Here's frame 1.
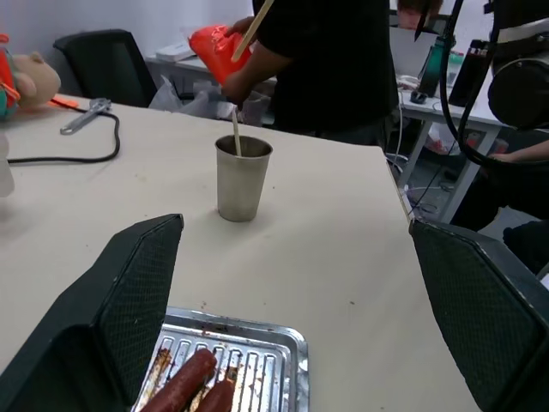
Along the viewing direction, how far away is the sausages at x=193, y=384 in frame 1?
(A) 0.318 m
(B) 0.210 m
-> B
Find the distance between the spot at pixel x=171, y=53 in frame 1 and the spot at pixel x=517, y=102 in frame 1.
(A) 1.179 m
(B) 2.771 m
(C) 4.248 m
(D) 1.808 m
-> A
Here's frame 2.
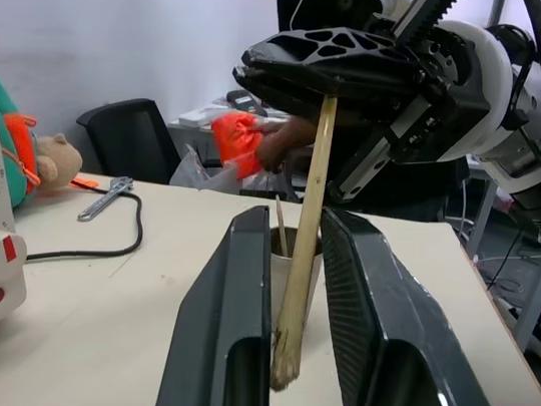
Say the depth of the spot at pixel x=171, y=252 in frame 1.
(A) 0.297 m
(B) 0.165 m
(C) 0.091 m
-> C
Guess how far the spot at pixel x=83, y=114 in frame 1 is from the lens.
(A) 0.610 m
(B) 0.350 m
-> A
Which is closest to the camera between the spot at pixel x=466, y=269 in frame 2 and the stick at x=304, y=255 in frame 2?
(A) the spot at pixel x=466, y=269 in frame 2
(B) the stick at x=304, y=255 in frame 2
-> B
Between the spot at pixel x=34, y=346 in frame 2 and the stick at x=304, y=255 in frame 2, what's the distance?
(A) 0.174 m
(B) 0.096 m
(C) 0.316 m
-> C
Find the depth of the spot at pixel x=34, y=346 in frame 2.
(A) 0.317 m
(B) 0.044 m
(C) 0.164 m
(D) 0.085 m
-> A
